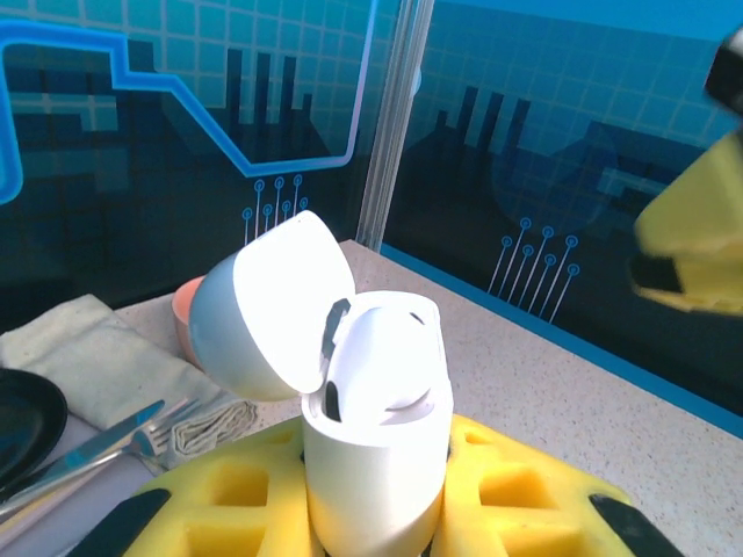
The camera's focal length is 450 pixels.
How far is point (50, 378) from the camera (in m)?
0.393
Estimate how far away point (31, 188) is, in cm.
41.9
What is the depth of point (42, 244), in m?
0.445
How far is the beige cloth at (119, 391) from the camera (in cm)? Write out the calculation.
Physical size ~ 8.6 cm
Edges: (96, 426), (151, 344)
Apparent size = sqrt((151 - 96)**2 + (426 - 344)**2) = 99 px
Distance = focal length * physical size / apparent size = 450 * 8.6 / 99 = 39.1 cm
